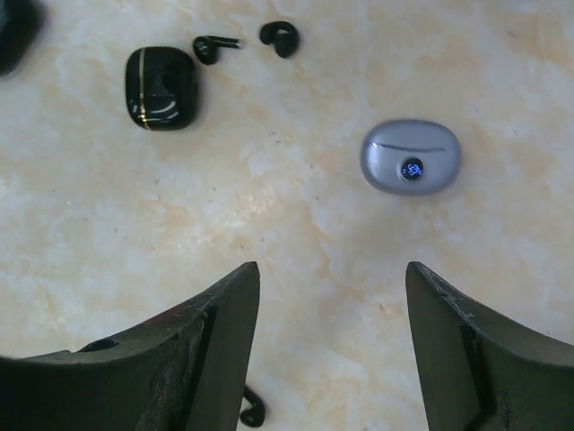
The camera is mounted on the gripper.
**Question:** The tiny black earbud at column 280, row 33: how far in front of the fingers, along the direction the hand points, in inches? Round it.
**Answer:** 7

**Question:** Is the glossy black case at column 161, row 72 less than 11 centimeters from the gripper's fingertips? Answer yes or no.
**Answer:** no

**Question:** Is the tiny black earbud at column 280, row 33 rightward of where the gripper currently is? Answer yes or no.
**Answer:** no

